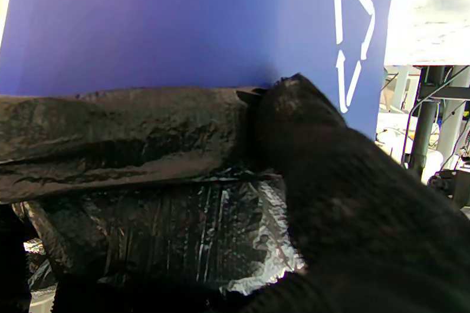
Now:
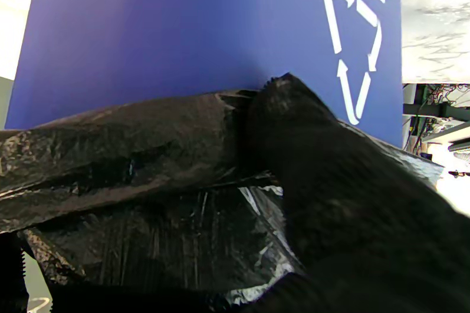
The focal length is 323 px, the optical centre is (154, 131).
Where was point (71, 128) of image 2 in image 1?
moved
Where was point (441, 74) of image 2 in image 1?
out of view
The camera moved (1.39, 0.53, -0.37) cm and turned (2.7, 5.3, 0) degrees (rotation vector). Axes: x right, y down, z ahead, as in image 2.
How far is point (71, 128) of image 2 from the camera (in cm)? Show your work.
Same point in image 1: it moved, so can't triangulate
Depth: about 8.5 cm
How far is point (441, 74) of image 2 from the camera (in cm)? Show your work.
Same point in image 1: out of view, so can't triangulate
Depth: about 65.5 cm
